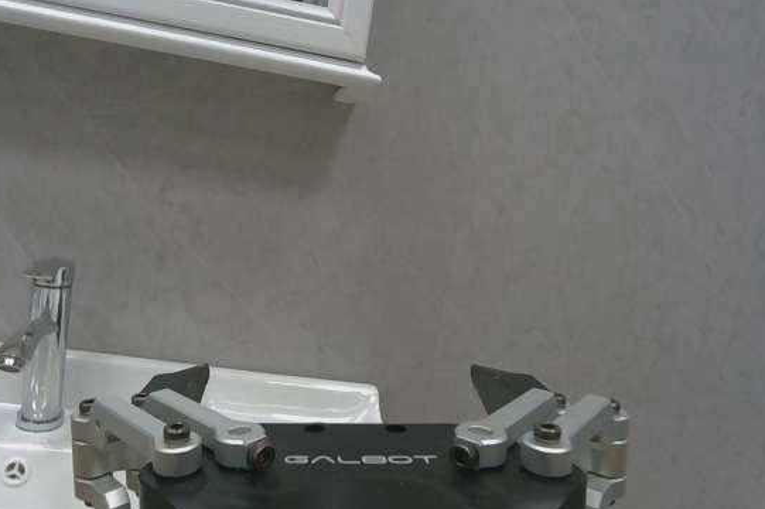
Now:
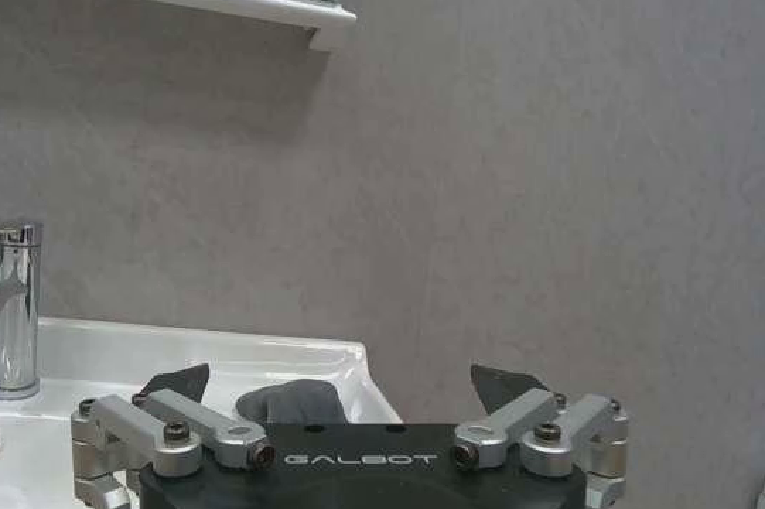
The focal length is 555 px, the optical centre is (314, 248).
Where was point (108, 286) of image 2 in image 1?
[132, 322]
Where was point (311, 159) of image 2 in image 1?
[332, 206]
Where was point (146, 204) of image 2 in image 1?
[172, 245]
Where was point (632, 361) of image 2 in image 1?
[643, 412]
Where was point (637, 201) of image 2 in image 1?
[651, 255]
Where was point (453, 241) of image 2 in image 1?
[467, 289]
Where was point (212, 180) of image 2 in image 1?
[236, 224]
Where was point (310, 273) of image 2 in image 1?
[327, 316]
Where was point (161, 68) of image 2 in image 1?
[192, 117]
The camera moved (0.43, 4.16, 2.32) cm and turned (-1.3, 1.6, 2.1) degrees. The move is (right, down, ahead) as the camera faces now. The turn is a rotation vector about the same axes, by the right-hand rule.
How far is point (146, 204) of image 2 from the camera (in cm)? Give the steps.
Match in image 1: (172, 245)
Lens distortion: small
Without the rotation = (172, 245) rotated by (1.3, -1.6, -2.1) degrees = (155, 238)
Shift in y = 238 - 204 = 34 px
Pixels from centre = 238 - 248 = -10 px
Depth = (focal length * move down - pixels from centre * move ahead) / shift = (555 * 4.16 - (-10) * 2.32) / 34 = (2308.8 - (-23.2)) / 34 = 2332 / 34 = 68.6 cm
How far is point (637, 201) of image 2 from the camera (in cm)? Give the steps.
Match in image 1: (651, 255)
Lens distortion: small
Without the rotation = (651, 255) rotated by (1.3, -1.6, -2.1) degrees = (630, 231)
Shift in y = 231 - 201 = 30 px
Pixels from centre = 231 - 248 = -17 px
Depth = (focal length * move down - pixels from centre * move ahead) / shift = (555 * 4.16 - (-17) * 2.32) / 30 = (2308.8 - (-39.44)) / 30 = 2348.24 / 30 = 78.3 cm
